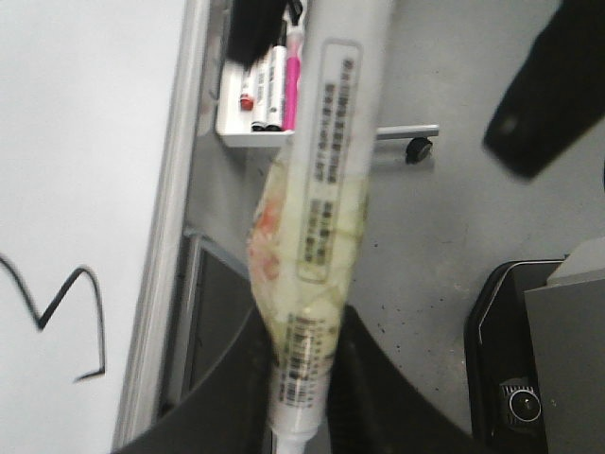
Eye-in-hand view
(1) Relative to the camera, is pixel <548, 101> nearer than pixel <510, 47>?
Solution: yes
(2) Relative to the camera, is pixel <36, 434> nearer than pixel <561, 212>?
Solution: yes
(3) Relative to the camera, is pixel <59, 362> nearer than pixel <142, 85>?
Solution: yes
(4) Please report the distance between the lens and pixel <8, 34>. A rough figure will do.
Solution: 24 centimeters
